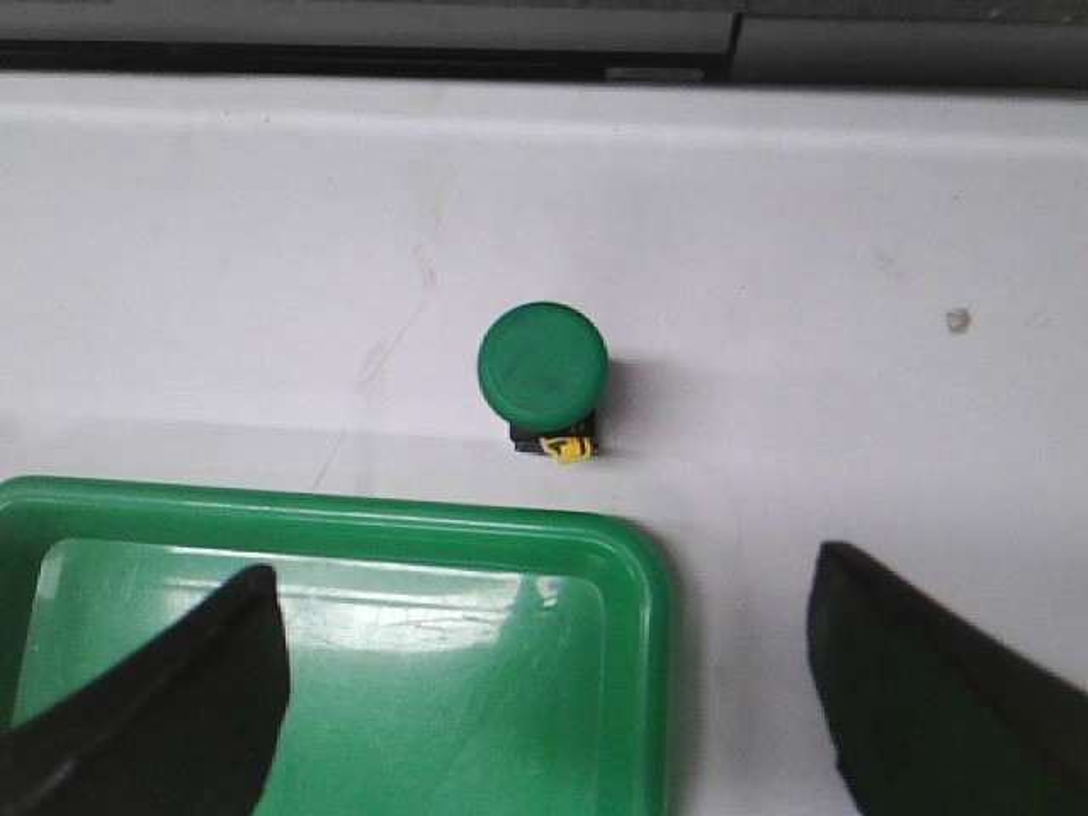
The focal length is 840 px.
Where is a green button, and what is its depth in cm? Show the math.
Pixel: (541, 366)
Edge pixels: (478, 367), (607, 367)
Span in pixels = 607 - 478 = 129 px
Actual span ≈ 3.7 cm
Depth = focal length * actual span / span in pixels = 840 * 3.7 / 129 = 24.1 cm
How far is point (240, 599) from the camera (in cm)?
10.0
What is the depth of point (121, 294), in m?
0.339
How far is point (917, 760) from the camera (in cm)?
8.7
